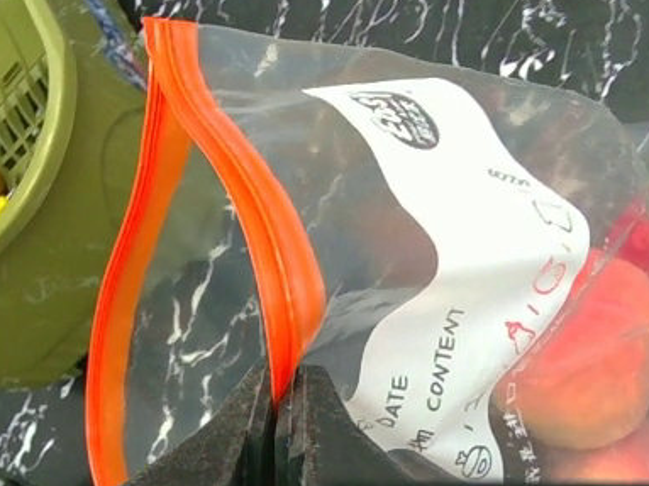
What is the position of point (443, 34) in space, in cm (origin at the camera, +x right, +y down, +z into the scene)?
(7.2, -12.6, 45.6)

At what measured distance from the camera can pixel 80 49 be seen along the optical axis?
39.3cm

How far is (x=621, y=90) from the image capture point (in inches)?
15.51

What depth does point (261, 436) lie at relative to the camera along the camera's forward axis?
0.386ft

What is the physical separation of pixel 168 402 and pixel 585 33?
13.60 inches

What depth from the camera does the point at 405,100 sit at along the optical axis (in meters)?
0.18

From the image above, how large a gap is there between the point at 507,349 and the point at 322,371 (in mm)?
61

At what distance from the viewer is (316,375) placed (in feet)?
0.45

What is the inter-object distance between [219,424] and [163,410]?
1.329 feet

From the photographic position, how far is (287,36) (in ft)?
1.70

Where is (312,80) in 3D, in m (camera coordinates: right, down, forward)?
(-0.003, -0.038, 0.178)

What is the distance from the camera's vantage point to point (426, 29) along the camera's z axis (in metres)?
0.46

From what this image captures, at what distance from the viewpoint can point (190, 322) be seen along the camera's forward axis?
0.50 m

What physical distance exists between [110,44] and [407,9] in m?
0.19

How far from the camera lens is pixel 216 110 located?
15.6 centimetres

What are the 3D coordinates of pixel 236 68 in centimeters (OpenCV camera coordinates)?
(-2.0, -3.9, 17.0)

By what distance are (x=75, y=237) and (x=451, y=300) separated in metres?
0.29

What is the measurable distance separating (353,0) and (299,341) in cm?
41.2
